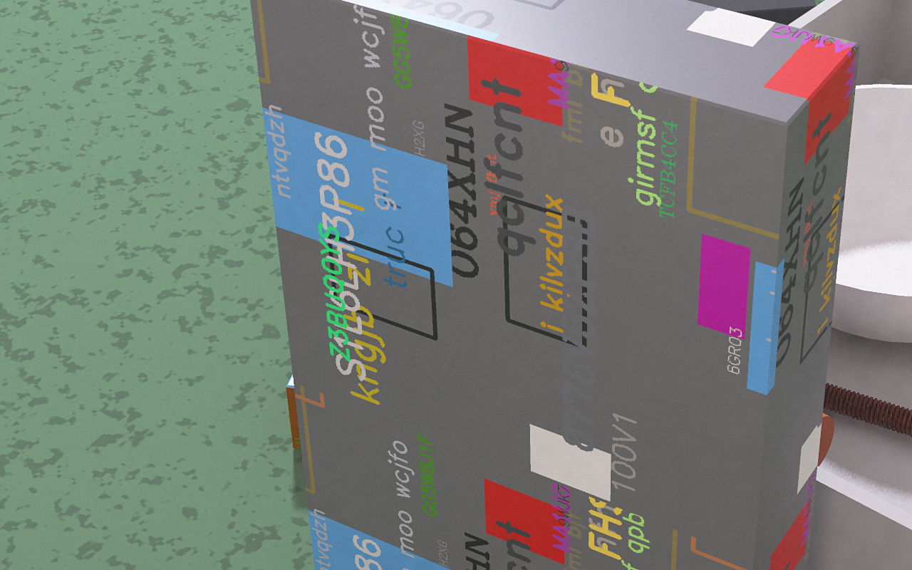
Input: At what distance from the camera does point [245, 29] appear, in centimeters?
Output: 117.5cm
Input: At what distance from the camera does point [876, 389] appear, in centimeters?
Output: 88.0cm
Input: At what distance from the camera does point [640, 297] appear, in centimeters?
Output: 60.2cm
Input: At what distance from the camera does point [486, 73] appear, in centimeters?
Output: 58.7cm
Input: At what distance from the camera does point [889, 568] appear, in centimeters?
Output: 72.4cm
Input: At what distance from the camera does point [405, 397] appear, in centimeters?
Output: 69.0cm
Input: distance camera point [605, 417]
Answer in centimeters.
Output: 64.0cm
